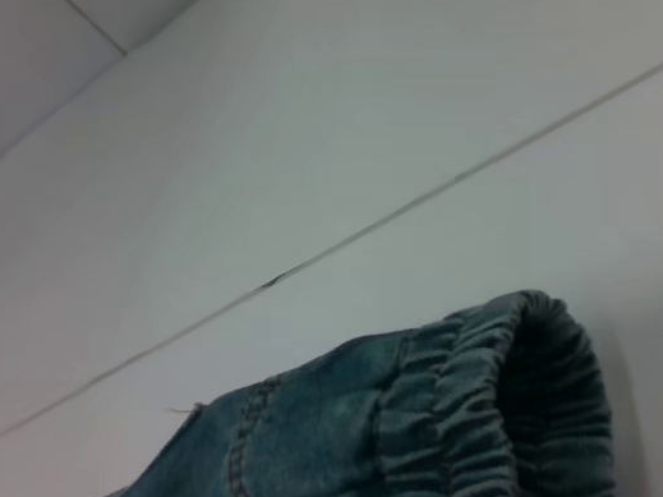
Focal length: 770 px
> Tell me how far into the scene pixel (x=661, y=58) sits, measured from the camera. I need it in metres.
0.318 metres
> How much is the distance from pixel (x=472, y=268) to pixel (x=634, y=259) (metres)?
0.068 metres
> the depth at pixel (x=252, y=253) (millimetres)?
446 millimetres
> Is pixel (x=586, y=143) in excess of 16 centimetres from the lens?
Yep
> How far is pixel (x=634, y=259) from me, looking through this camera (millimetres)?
263 millimetres
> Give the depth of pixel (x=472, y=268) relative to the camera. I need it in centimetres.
31.3 centimetres
